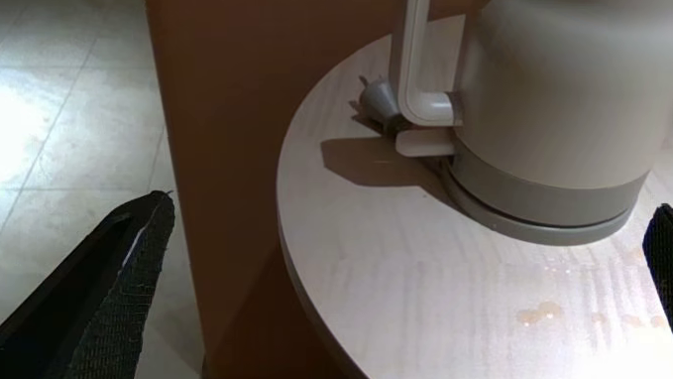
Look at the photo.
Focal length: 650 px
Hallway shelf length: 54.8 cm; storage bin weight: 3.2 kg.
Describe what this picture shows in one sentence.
A pale kettle with a grey band near its bottom stands on a rounded, light wood-look tabletop above a tiled floor, with dark gripper fingers at the left and right edges.
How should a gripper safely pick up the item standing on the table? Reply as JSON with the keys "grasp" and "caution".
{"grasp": "Close firmly around the handle and lift straight up, keeping it upright", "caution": "Treat it as if it holds hot liquid and avoid tilting it"}
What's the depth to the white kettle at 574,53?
33.1cm.
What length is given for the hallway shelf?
The hallway shelf's length is given as 54.8 cm.
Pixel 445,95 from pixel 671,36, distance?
13.3cm.
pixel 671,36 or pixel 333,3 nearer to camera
Pixel 671,36.
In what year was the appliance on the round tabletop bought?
The photo can't show when it was bought, so I can't tell.
